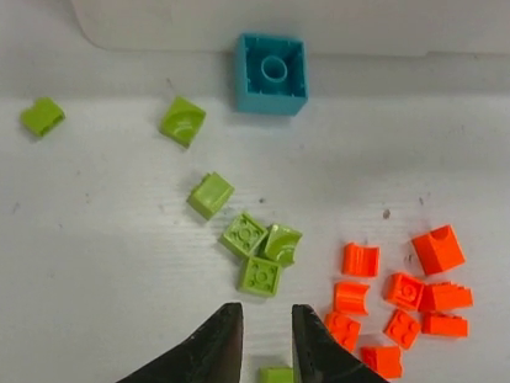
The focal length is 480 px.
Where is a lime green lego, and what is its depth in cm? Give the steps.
Location: (181, 124)
Opposite edges: (172, 138), (192, 104)
Span in the image = √((192 − 172)² + (138 − 104)²) = 39 px
Actual span ≈ 1.8 cm
Distance = focal length × actual span ÷ span in the image = 480 × 1.8 ÷ 39 = 22.2 cm
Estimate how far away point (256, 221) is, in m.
0.24
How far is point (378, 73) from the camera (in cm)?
27.5
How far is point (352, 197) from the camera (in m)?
0.26
